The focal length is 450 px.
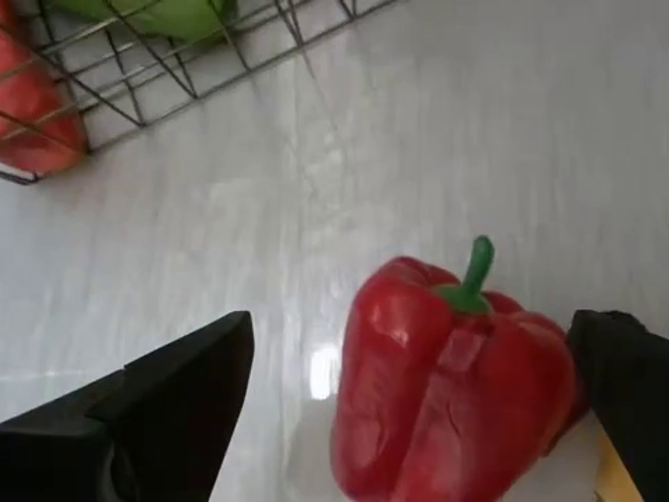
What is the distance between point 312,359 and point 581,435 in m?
0.103

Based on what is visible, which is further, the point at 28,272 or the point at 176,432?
the point at 28,272

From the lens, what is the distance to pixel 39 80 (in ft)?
0.721

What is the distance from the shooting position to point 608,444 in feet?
0.458

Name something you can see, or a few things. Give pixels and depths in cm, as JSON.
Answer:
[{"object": "red pepper", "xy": [450, 377], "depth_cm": 11.0}]

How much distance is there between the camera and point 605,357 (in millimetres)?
88

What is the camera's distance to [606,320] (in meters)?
0.095

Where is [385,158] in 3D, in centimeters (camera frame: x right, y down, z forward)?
(2.3, -4.1, 20.1)

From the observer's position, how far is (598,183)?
179 millimetres

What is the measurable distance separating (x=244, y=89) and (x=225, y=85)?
11mm

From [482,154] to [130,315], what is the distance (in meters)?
0.168

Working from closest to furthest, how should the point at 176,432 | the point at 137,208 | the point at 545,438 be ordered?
1. the point at 176,432
2. the point at 545,438
3. the point at 137,208

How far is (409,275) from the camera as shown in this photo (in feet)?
0.420

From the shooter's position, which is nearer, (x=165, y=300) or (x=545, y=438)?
(x=545, y=438)

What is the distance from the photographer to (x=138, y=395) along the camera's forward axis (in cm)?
6.8

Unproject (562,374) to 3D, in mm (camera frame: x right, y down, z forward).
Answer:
(58, 31, 110)

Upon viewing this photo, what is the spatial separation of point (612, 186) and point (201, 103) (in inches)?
7.60

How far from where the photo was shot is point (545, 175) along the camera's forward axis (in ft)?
0.605
